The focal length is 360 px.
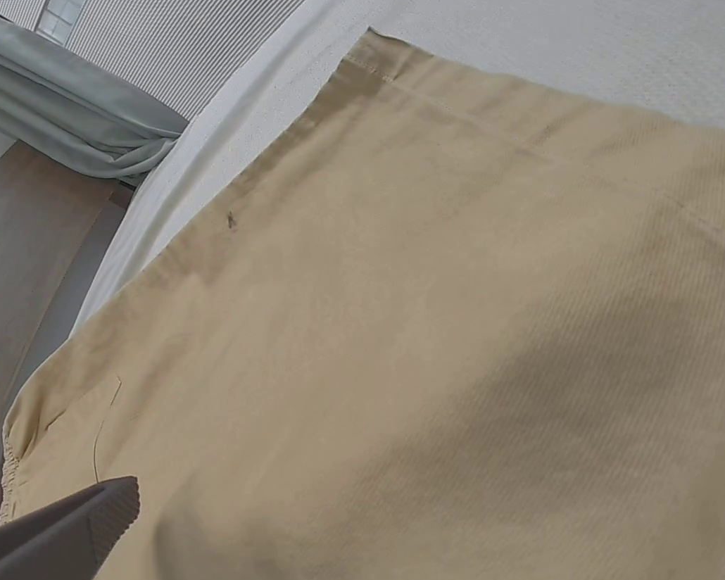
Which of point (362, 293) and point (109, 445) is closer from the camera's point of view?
point (362, 293)

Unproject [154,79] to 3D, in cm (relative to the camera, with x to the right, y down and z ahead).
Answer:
(-64.3, -68.5, 95.1)

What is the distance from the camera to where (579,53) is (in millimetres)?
93

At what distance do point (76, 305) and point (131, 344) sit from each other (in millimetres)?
880

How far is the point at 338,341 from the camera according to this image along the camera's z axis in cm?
10.8

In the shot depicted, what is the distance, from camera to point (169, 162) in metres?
0.804

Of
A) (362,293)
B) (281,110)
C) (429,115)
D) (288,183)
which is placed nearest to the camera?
(362,293)

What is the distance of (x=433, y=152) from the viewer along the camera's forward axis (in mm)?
122

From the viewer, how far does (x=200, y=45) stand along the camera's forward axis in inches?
35.78

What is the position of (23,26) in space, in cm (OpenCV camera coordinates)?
(-103.6, -86.9, 69.1)

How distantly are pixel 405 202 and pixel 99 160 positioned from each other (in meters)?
1.214

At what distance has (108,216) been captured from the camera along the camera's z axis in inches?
39.32

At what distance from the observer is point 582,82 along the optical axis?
88 mm

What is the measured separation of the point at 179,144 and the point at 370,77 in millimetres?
910

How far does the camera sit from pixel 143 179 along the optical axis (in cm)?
106.0

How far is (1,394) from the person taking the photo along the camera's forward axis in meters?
0.571

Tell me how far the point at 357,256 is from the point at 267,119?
0.240 metres

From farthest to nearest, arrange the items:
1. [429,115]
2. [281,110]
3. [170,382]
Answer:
[281,110]
[170,382]
[429,115]

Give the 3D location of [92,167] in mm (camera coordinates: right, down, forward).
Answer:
(-841, -399, 929)

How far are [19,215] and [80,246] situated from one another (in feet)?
0.692

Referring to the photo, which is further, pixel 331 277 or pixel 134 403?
pixel 134 403

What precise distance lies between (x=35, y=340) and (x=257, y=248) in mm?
934

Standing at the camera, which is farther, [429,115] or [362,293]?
[429,115]
